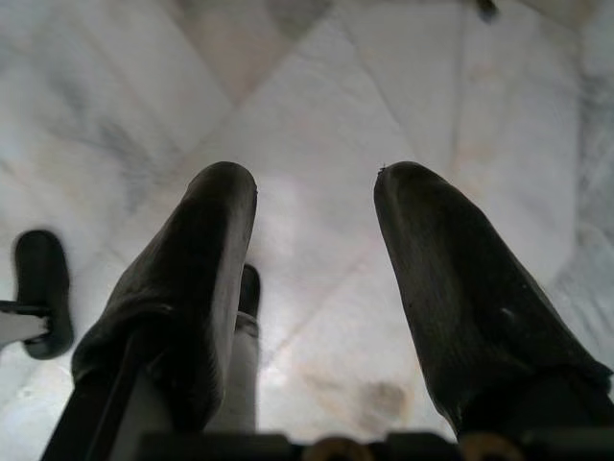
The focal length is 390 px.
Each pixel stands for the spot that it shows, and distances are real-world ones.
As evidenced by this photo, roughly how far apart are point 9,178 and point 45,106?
0.122 m

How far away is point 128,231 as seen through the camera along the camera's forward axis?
1.971 feet

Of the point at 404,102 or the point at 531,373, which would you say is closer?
the point at 531,373

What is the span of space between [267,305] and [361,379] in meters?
0.205

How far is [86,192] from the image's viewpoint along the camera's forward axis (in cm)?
59.1

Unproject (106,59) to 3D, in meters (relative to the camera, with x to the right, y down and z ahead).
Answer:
(-0.313, -0.258, 0.591)

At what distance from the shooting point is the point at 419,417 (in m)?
0.659

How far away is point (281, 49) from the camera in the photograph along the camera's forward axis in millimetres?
632

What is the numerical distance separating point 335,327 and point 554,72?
681 millimetres

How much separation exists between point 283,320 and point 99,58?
1.662 feet

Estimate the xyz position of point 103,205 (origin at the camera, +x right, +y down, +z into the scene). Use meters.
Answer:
(-0.319, -0.031, 0.595)

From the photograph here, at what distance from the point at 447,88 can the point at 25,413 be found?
2.858ft

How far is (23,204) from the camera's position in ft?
1.905

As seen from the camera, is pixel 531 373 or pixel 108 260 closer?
pixel 531 373

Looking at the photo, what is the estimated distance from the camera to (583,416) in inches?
2.51

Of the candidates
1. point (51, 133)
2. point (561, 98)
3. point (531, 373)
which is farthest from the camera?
point (561, 98)

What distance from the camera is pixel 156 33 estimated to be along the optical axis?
60.4 cm

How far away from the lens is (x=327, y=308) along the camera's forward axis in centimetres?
64.4

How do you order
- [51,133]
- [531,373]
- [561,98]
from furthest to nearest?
[561,98]
[51,133]
[531,373]

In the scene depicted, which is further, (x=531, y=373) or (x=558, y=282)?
(x=558, y=282)

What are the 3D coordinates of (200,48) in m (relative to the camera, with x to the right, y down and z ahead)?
(-0.171, -0.284, 0.614)

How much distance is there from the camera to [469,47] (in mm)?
699

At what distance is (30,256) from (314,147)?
0.465 m
